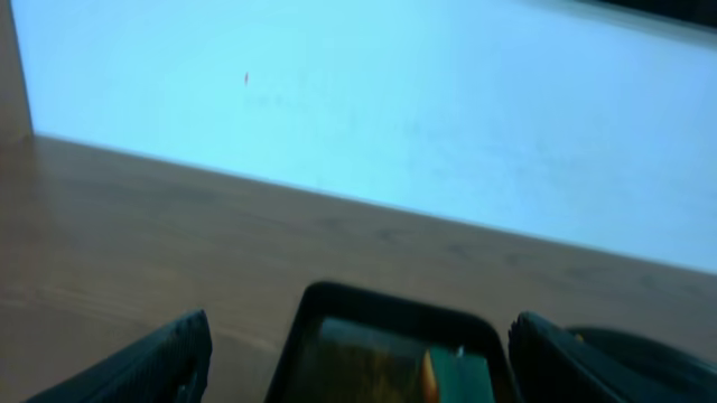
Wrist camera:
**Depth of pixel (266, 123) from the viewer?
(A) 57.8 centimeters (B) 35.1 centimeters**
A

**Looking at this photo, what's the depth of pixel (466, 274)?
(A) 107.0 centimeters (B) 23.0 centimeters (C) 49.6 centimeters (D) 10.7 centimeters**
C

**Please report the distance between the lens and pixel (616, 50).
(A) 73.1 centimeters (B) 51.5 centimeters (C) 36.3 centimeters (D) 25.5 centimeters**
B

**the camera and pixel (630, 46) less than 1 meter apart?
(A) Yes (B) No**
A

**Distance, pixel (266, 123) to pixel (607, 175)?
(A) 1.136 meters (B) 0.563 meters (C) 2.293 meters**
B

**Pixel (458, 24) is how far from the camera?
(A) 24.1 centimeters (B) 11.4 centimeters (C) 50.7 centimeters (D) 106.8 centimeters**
C

